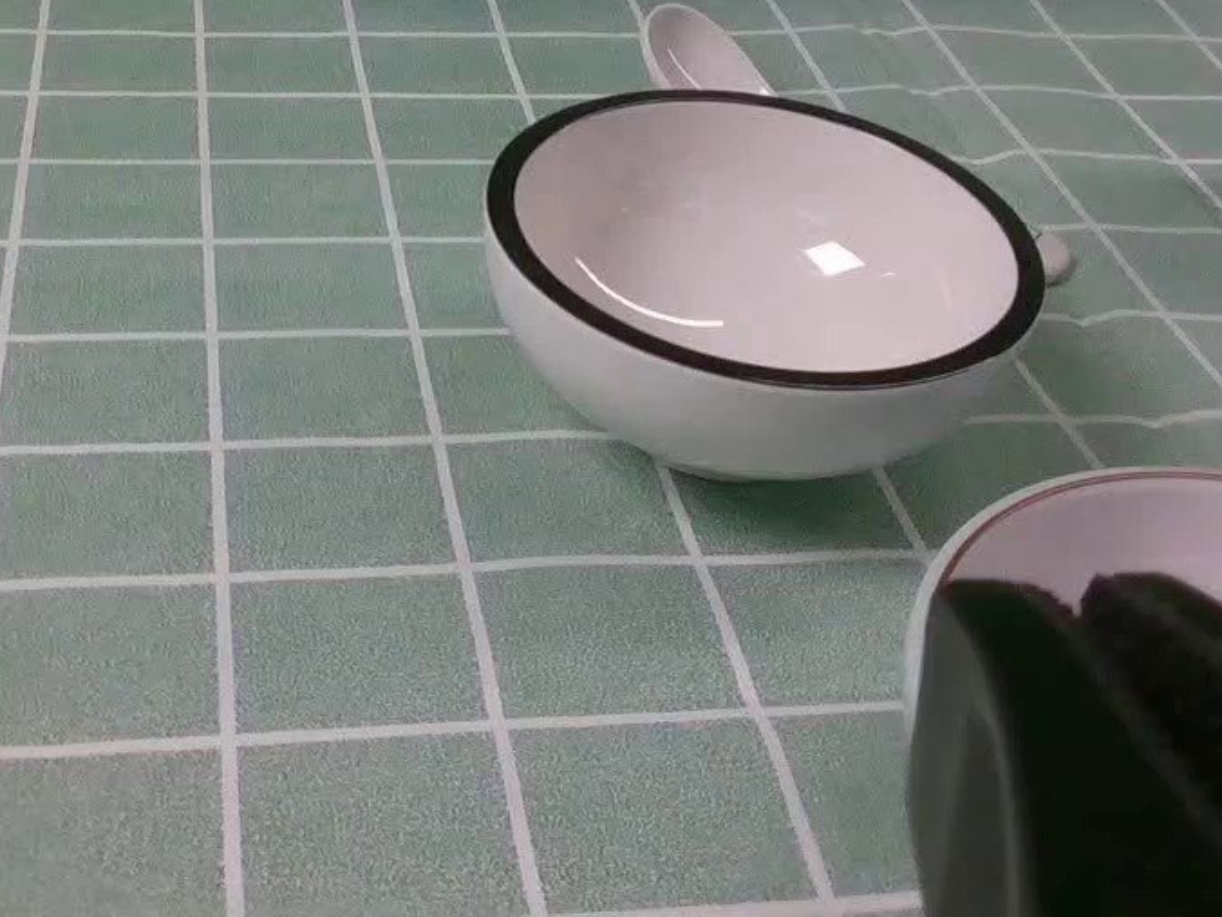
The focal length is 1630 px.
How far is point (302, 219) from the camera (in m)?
0.43
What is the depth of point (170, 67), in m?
0.49
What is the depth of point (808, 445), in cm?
30.5
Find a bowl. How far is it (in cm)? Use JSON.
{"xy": [769, 277], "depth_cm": 37.1}
